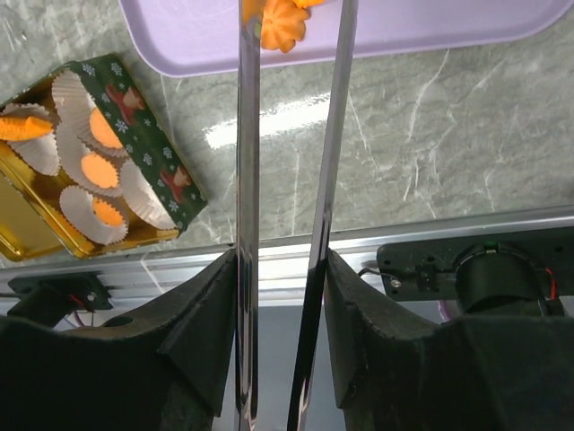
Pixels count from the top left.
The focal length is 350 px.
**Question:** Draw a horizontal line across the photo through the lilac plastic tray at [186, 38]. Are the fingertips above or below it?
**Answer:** below

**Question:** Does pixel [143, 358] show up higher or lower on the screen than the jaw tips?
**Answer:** lower

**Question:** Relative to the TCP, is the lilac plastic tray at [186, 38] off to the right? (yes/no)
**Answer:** no

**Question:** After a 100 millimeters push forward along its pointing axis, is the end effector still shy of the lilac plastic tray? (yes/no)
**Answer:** yes

